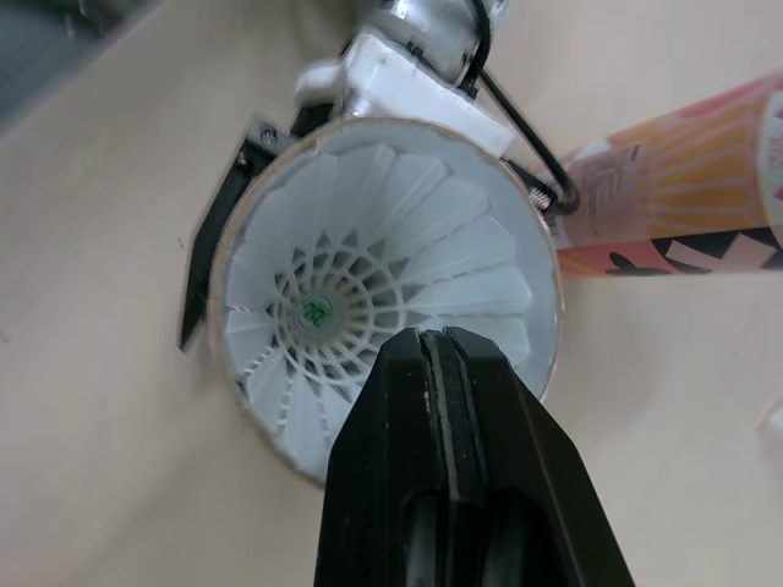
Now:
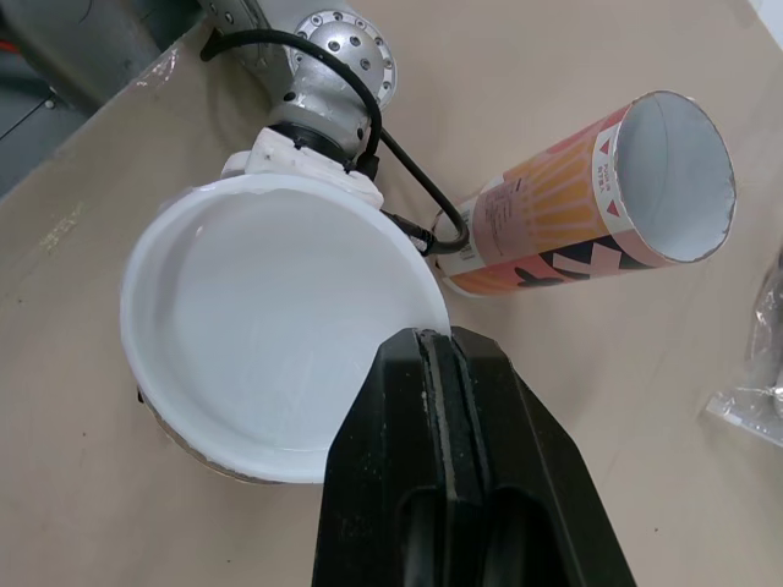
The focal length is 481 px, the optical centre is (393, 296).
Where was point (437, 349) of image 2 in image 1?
on the gripper
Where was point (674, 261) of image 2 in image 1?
out of view
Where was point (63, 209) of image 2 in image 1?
[95, 135]
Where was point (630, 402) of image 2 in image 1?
[689, 409]
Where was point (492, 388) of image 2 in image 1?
on the gripper
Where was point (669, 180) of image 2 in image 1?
out of view
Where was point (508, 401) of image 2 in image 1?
on the gripper
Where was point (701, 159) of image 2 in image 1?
out of view
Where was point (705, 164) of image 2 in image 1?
out of view
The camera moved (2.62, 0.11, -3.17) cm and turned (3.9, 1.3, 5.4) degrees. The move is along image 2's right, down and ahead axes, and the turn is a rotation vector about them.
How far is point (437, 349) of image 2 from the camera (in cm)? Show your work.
Same point in image 1: it moves with the camera, so can't triangulate
Depth by eye ≈ 7.8 cm
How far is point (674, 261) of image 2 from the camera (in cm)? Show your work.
Same point in image 1: out of view, so can't triangulate
Depth by eye ≈ 17.4 cm
